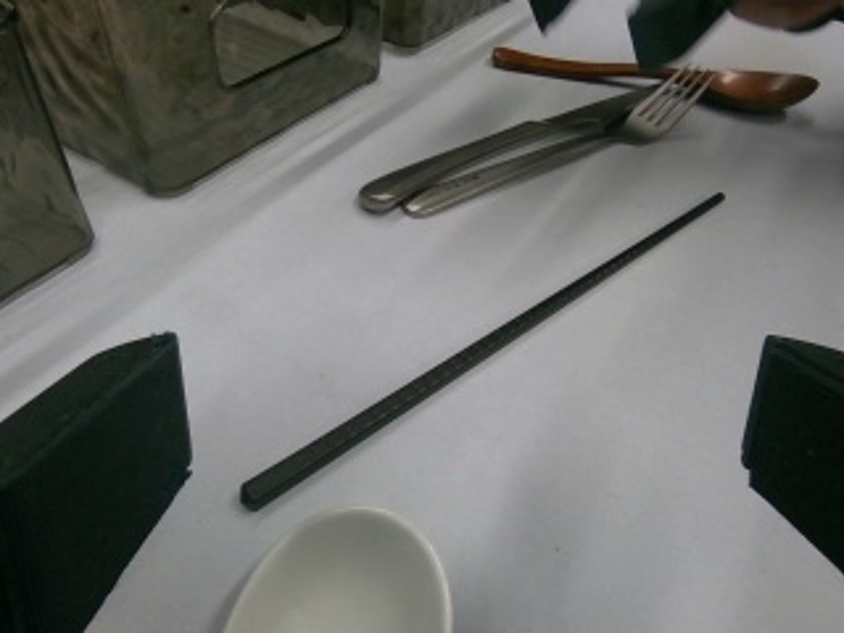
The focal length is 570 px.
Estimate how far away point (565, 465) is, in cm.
15.9
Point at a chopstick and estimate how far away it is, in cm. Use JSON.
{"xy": [476, 349], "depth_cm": 18.2}
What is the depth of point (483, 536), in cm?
14.3
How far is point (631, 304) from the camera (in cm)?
20.7
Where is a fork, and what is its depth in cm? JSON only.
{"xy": [665, 109], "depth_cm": 30.8}
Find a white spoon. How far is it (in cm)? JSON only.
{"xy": [344, 581], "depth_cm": 13.0}
